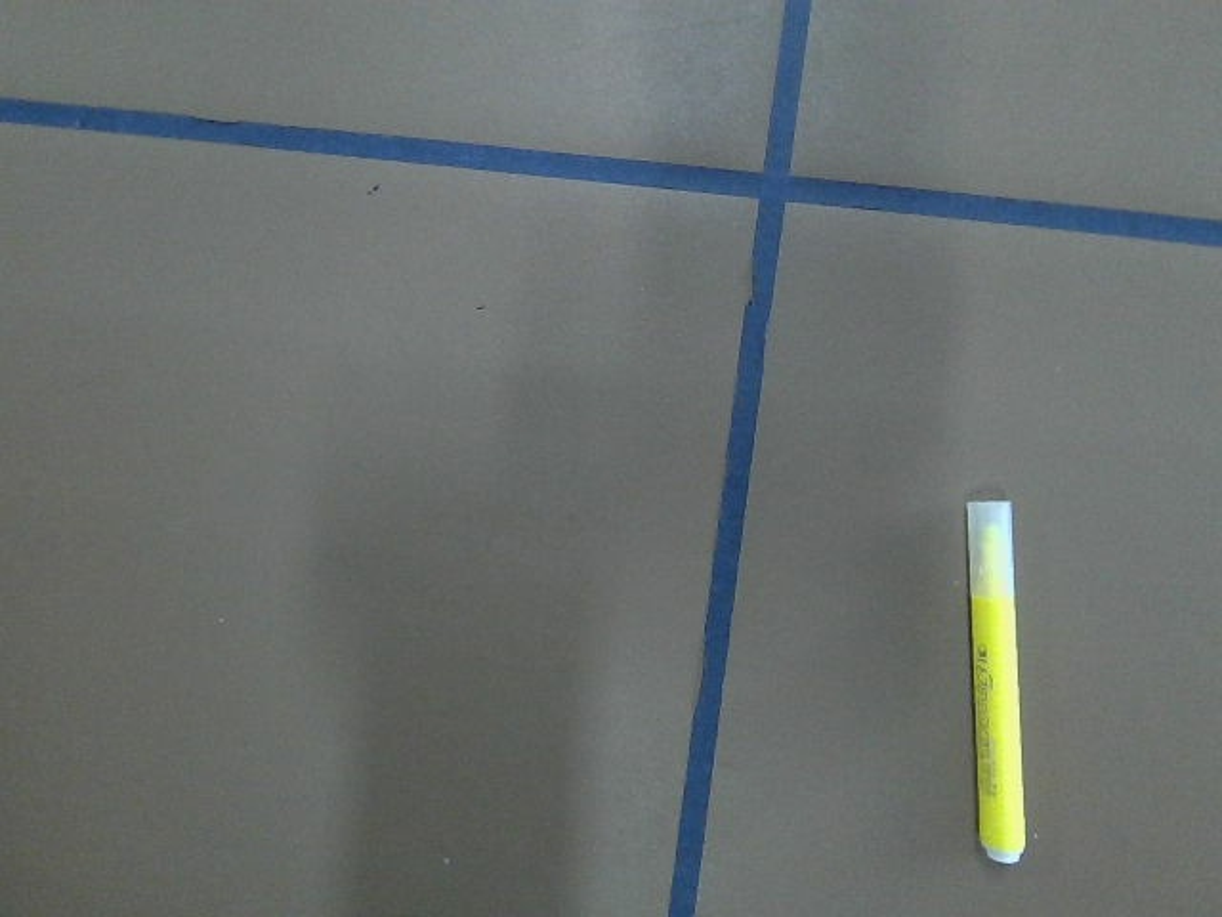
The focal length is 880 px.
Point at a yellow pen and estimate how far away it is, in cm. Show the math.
Position in the image: (990, 520)
Edges: (988, 500), (1003, 861)
Apparent span = √((1003 - 988)² + (861 - 500)²) = 361 px
True span ≈ 13.5 cm
Distance from the camera = focal length × true span / apparent span = 880 × 13.5 / 361 = 32.9 cm
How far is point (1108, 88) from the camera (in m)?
0.34
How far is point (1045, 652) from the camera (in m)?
0.34
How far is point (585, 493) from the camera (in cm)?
35.0
